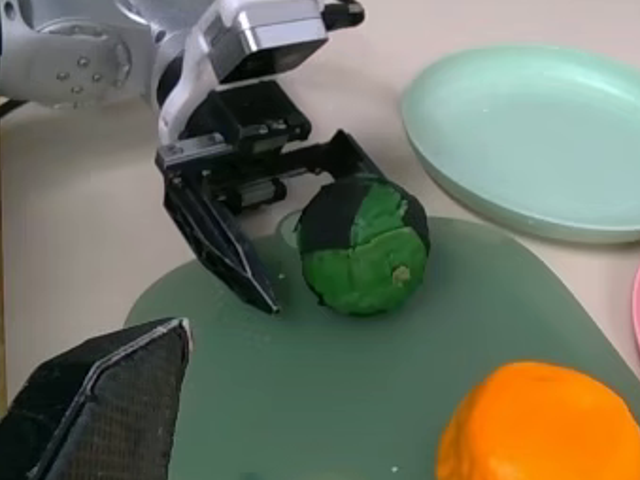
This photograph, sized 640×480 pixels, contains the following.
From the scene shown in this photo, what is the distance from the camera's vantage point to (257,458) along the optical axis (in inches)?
11.58

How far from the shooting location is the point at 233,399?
0.315m

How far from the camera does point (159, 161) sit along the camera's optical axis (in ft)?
1.120

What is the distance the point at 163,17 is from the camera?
366 mm

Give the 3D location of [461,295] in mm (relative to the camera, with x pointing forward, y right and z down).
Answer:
(359, 69, 27)

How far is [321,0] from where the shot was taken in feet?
1.027

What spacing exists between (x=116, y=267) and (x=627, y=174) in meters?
0.295

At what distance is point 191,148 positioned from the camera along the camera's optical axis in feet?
1.122

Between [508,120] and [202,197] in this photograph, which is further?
[508,120]

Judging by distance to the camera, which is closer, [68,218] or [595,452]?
[595,452]

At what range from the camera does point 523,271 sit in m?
0.373

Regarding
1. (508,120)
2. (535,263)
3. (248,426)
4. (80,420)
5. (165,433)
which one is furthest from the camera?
(508,120)

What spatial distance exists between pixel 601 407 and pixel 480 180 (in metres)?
0.199

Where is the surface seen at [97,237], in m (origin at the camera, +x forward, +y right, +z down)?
(0.382, -0.110, -0.001)

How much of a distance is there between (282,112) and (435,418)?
0.513ft

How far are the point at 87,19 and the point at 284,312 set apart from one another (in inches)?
6.27

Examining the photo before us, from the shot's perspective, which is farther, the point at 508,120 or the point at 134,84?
the point at 508,120

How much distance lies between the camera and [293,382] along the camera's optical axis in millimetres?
321

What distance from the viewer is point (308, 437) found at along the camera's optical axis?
30.2cm

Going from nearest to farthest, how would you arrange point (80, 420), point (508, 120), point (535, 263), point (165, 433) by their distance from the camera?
1. point (80, 420)
2. point (165, 433)
3. point (535, 263)
4. point (508, 120)

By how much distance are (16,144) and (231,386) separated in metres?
0.214

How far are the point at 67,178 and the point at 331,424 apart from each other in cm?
20.9

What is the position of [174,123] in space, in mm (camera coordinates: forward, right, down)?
(345, -65, -52)
